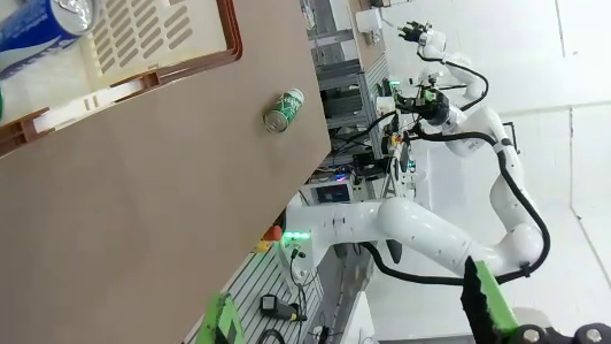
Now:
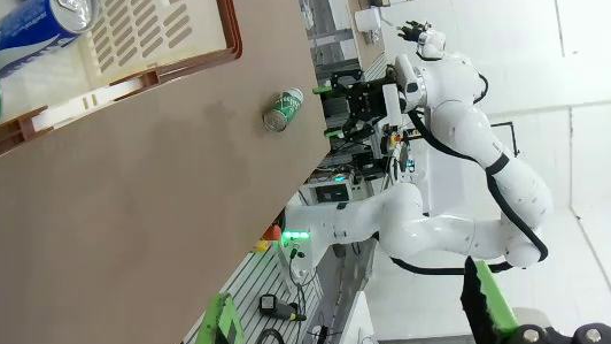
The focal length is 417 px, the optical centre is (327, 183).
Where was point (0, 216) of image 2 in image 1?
[2, 217]
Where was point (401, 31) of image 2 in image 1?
[402, 32]
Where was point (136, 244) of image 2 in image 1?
[137, 245]
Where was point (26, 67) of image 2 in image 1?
[28, 68]
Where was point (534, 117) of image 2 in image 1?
[535, 118]
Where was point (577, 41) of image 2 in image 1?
[577, 42]
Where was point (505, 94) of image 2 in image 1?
[506, 95]
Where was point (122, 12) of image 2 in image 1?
[123, 13]
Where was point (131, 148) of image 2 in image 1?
[132, 149]
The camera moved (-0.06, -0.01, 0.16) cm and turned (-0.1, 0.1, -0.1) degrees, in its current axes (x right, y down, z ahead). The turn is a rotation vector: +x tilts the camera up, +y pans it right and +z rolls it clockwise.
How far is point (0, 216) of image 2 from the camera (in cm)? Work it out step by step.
Match in image 1: (2, 217)
Lens distortion: too large to triangulate
Depth ≈ 30.1 cm
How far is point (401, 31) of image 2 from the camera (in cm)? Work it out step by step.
Match in image 1: (402, 32)
Lens distortion: too large to triangulate
Depth ≈ 273.6 cm
